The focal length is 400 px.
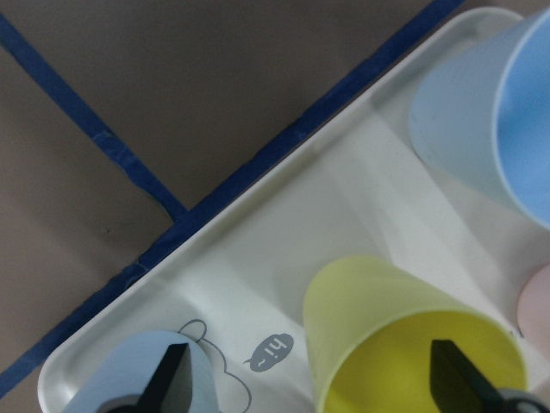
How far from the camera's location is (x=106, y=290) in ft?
0.65

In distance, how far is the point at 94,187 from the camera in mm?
188

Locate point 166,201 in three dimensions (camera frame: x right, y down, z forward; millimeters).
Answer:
(-52, -3, 194)

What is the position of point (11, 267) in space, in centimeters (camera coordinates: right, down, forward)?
(-12.6, 2.9, 19.1)

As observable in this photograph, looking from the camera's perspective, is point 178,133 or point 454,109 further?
point 178,133

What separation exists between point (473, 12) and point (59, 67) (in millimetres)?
187

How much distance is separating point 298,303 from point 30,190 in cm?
14.0

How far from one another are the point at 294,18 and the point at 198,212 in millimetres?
101

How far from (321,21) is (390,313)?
13.2 centimetres

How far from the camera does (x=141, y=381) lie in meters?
0.16

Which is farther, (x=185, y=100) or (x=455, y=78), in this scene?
(x=185, y=100)

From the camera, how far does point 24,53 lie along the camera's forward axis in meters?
0.17

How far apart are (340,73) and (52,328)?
0.19 metres

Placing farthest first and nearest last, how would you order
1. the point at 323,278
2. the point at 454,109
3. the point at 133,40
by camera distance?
the point at 323,278
the point at 133,40
the point at 454,109

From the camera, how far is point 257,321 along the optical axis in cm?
21.0

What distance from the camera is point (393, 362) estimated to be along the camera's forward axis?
198 mm

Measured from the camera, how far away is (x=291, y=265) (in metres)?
0.20

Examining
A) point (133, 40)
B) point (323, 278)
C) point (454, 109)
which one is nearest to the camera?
point (454, 109)

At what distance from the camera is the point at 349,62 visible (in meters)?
0.19

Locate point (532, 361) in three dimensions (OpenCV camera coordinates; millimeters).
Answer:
(153, 92, 235)

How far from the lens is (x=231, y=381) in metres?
0.21

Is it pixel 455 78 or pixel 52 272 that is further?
pixel 52 272

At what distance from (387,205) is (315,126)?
55 millimetres
